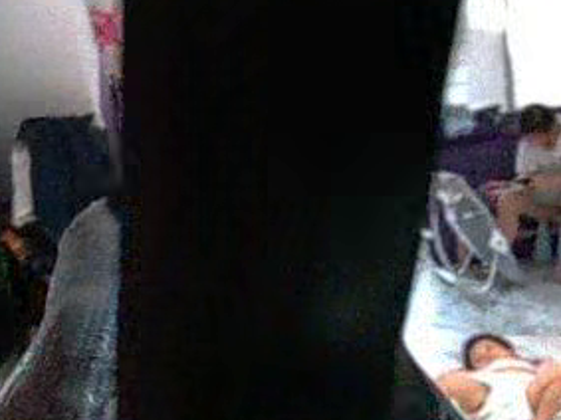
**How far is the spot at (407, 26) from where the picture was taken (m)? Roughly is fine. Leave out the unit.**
0.06

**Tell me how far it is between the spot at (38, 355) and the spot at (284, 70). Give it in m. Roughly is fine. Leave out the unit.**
0.04

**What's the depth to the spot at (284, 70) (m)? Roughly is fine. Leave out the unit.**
0.06

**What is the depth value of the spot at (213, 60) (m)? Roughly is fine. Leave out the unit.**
0.06

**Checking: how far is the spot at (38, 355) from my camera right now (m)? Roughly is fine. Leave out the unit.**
0.08

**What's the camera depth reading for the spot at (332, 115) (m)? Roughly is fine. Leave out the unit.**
0.06

